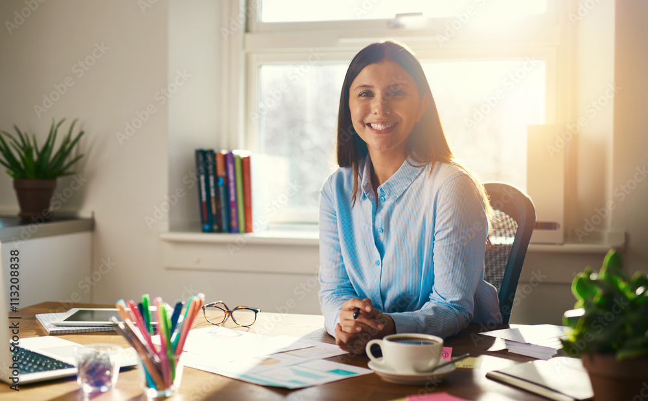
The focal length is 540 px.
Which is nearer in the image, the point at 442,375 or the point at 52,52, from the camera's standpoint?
the point at 442,375

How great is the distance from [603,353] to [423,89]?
93 cm

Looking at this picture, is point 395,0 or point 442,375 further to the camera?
point 395,0

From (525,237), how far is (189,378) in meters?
1.01

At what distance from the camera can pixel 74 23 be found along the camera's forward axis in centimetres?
238

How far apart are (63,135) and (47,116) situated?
0.44 feet

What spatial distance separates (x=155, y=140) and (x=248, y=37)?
0.66 meters

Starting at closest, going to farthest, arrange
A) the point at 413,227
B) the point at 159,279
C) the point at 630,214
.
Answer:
the point at 413,227 → the point at 630,214 → the point at 159,279

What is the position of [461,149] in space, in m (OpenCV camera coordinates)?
(0.61, -0.23, 2.39)

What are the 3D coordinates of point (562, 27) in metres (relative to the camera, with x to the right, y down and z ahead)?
(1.00, -0.72, 2.26)

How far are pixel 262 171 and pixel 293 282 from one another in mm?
514

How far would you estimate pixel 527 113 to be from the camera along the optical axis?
92.2 inches

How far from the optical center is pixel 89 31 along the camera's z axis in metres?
2.37

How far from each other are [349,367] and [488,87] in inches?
69.3

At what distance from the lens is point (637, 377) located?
2.12 ft

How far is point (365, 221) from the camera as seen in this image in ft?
4.67

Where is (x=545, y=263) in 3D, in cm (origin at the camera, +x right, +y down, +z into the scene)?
(84, 24, 204)

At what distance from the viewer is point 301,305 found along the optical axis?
2.26 meters

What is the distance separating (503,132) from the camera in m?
2.35

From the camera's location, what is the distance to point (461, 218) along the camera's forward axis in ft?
4.15

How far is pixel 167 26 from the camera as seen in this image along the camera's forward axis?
2.28 metres

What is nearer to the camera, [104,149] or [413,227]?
[413,227]

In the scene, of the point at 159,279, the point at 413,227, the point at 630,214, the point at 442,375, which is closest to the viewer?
the point at 442,375
